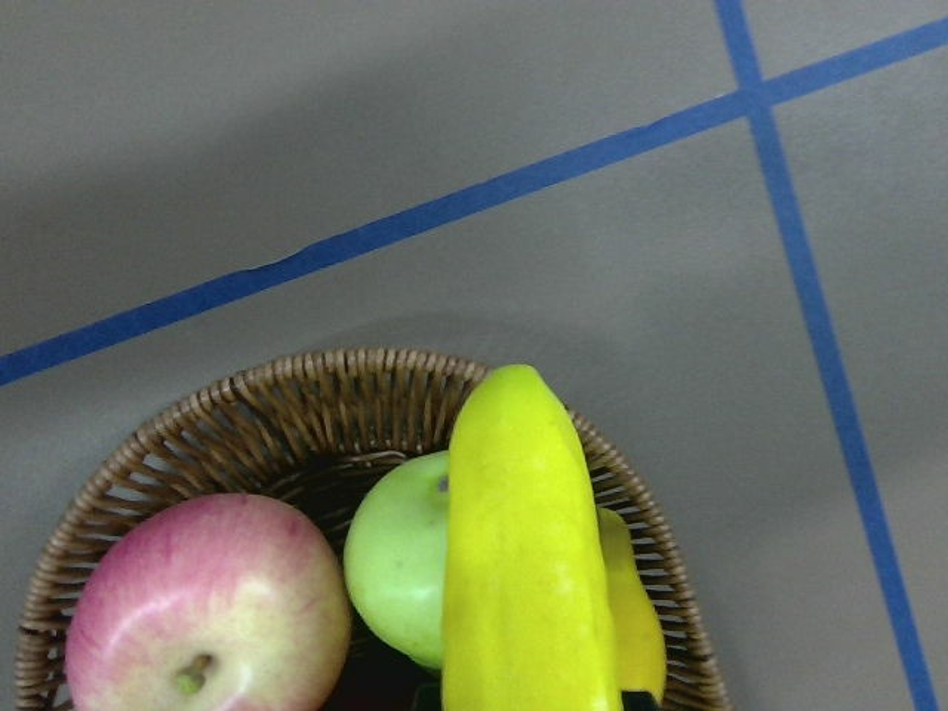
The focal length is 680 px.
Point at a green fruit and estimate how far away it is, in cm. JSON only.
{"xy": [396, 544], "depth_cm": 20.5}
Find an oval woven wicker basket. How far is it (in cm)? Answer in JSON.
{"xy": [304, 430], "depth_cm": 24.3}
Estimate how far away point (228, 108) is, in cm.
25.1
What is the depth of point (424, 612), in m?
0.199
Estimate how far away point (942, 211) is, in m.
0.272
